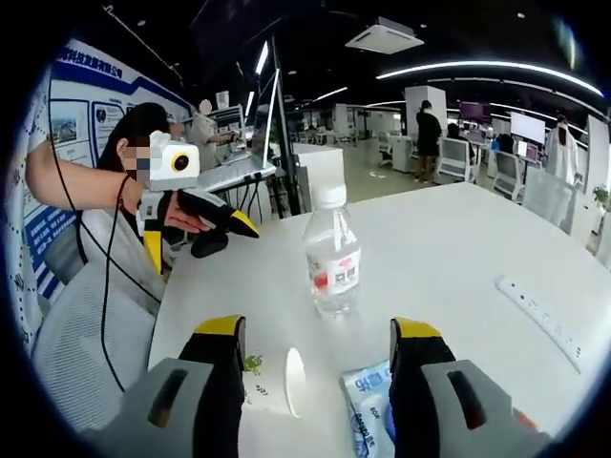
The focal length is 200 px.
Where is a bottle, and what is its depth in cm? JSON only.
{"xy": [331, 245], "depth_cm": 19.0}
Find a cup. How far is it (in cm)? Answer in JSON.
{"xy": [274, 379], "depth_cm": 13.1}
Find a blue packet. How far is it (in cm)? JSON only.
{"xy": [366, 385], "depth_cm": 15.5}
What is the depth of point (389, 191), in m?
2.814
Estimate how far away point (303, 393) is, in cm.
16.5
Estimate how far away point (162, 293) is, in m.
0.417
